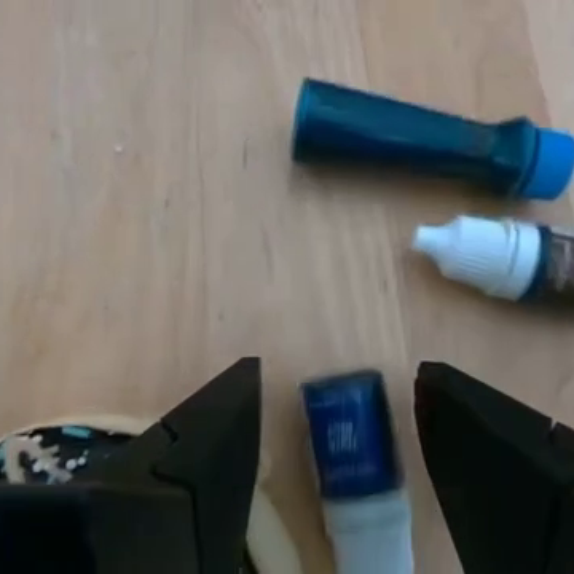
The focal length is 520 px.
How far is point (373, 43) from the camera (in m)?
0.139
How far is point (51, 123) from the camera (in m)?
0.131
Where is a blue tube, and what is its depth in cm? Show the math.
Location: (512, 157)
Endpoints: (295, 118), (573, 169)
Size in the image = sqrt((573 - 295)^2 + (169 - 118)^2) = 283 px
Actual size: about 6.4 cm
Depth = focal length * actual size / size in the image = 520 * 6.4 / 283 = 11.8 cm
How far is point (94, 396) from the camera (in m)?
0.115
